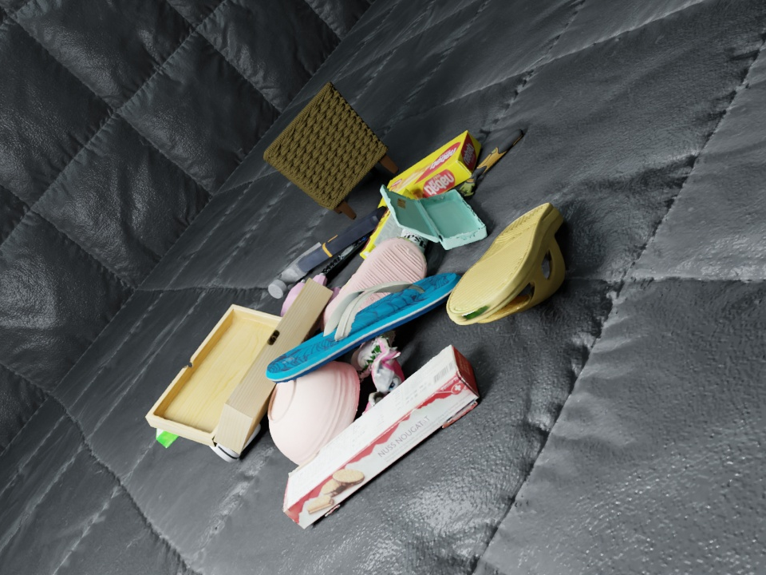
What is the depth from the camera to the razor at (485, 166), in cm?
118.3
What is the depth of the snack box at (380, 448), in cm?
85.5
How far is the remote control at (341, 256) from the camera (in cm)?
137.8
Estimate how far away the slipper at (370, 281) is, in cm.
110.0
